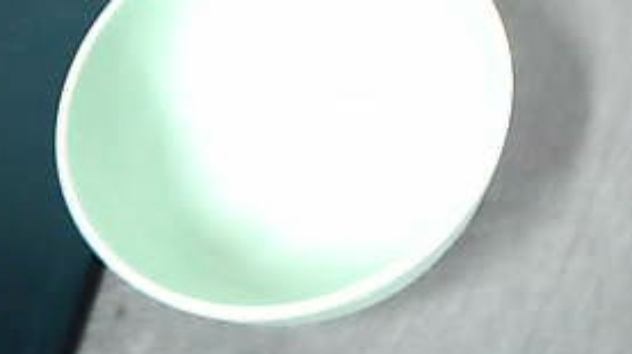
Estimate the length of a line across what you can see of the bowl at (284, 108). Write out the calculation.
True size ≈ 13.5 cm
Edge pixels: (58, 115), (507, 115)
Size in pixels = 507 - 58 = 449 px
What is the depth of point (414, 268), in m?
0.284
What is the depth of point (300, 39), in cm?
37.5
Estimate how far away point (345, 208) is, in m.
0.343
